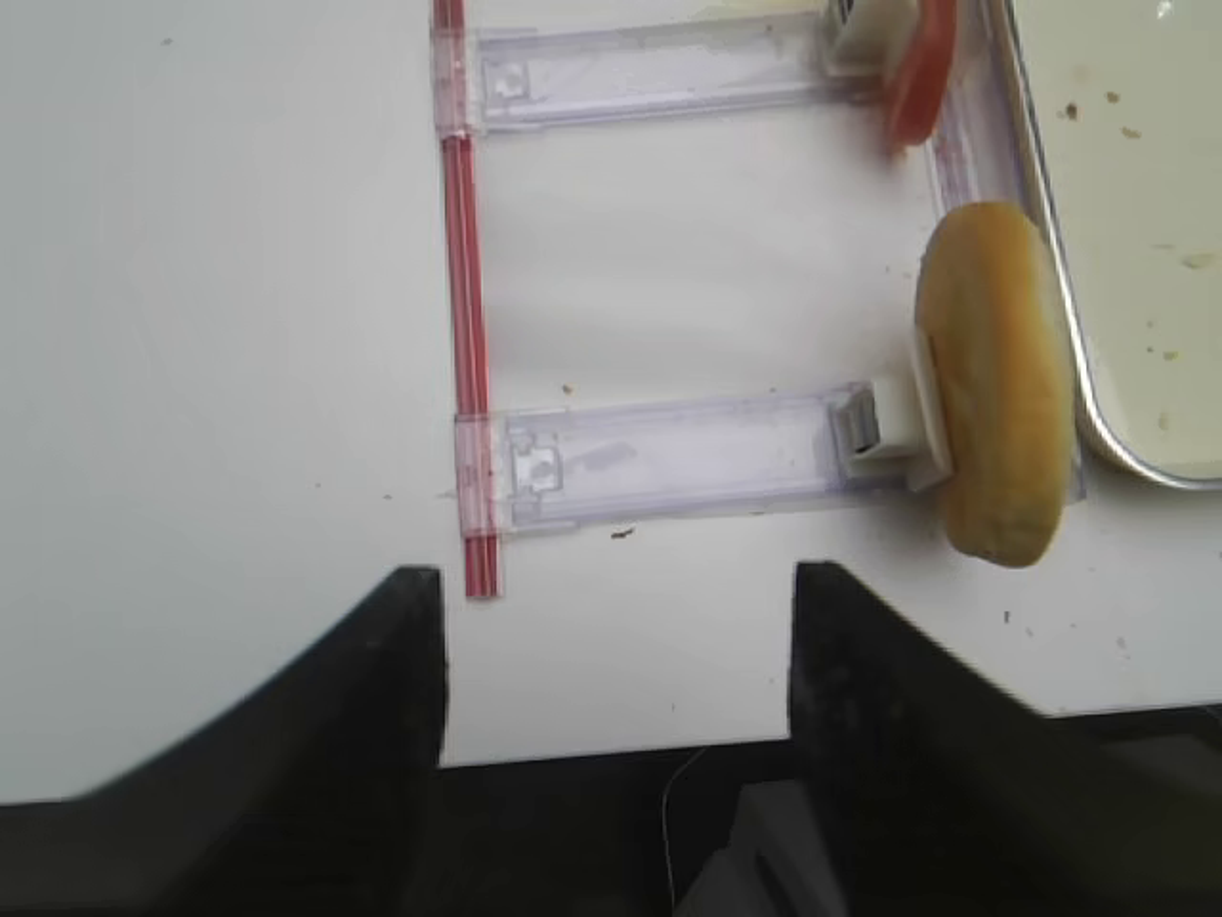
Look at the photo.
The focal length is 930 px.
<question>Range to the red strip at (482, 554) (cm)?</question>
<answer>29.2 cm</answer>
